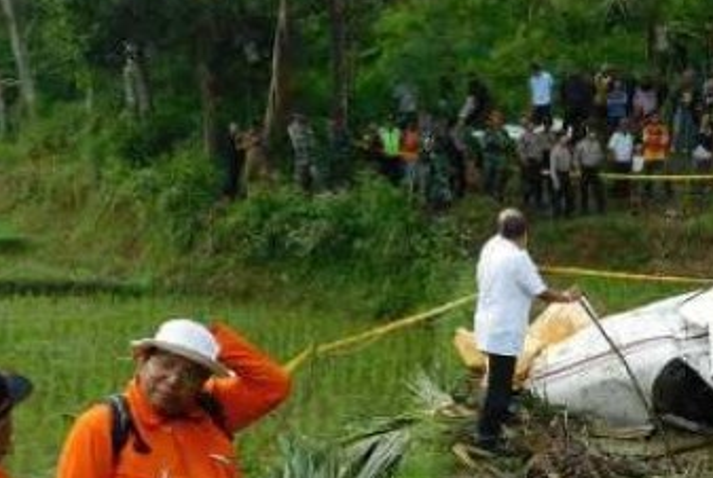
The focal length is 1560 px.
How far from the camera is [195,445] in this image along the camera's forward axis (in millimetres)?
4366

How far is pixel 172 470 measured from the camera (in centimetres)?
427

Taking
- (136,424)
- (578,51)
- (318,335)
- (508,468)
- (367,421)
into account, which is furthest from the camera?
(578,51)

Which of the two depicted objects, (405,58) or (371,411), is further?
(405,58)

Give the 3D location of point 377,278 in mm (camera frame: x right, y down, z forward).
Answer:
(237, 436, 17402)

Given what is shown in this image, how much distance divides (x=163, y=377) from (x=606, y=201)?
1415cm

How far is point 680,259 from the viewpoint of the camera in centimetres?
1685

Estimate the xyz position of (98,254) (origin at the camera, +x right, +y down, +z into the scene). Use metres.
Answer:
(-3.44, 0.23, 21.50)

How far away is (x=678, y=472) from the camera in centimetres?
860

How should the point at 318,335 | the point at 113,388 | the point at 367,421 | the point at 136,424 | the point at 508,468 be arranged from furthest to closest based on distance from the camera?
the point at 318,335 → the point at 113,388 → the point at 367,421 → the point at 508,468 → the point at 136,424

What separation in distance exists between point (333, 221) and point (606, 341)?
9.01m

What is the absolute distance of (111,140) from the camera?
23985mm

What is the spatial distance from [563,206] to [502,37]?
17.2ft

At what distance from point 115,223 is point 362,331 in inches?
268

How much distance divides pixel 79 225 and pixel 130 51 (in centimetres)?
260

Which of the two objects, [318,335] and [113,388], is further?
[318,335]

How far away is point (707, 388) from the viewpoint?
957cm

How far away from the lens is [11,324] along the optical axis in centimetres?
1637

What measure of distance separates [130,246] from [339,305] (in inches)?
182

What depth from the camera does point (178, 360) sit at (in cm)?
428

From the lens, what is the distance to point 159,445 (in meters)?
4.29

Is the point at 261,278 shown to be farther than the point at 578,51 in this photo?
No

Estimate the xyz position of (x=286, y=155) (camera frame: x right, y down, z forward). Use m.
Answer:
(-0.91, -1.10, 21.07)
